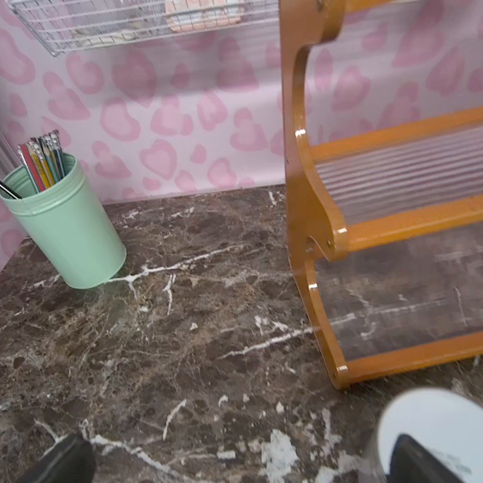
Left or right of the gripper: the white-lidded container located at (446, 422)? right
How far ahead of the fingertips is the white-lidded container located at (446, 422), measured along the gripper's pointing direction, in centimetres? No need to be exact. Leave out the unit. 8
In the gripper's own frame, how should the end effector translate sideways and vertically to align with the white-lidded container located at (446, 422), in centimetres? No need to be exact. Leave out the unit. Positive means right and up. [14, -8]
